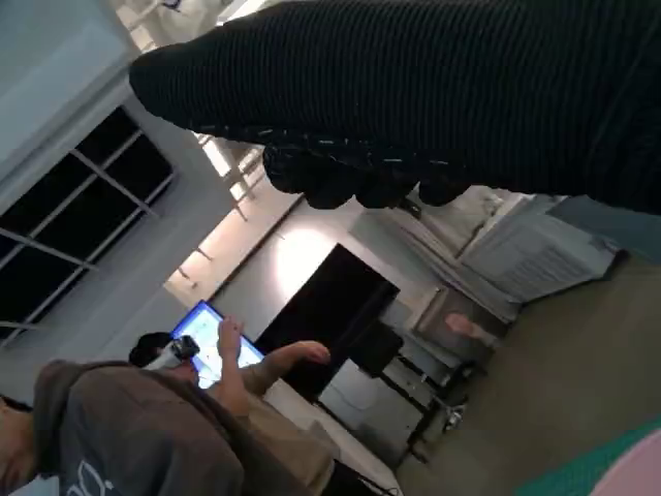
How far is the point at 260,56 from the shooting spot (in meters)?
0.070

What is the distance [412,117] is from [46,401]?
2.448ft

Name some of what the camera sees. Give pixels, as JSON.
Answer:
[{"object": "person", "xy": [124, 424]}]

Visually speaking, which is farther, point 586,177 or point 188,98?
point 188,98

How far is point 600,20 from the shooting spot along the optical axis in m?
0.050

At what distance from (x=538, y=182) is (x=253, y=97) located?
49mm

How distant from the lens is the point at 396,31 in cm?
6.1

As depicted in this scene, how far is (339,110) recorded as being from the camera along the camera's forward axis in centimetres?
6.7

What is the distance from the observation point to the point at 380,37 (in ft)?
0.204

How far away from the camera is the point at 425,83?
0.060m

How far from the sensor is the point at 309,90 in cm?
6.8

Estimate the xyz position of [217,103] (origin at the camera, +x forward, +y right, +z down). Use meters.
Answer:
(0.077, -0.021, -0.027)

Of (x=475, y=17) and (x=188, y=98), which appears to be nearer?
(x=475, y=17)

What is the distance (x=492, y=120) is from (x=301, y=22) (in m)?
0.034

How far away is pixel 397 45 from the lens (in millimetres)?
61

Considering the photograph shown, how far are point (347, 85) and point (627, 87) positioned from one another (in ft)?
0.120

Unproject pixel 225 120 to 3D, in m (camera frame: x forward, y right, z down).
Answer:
(0.079, -0.020, -0.024)
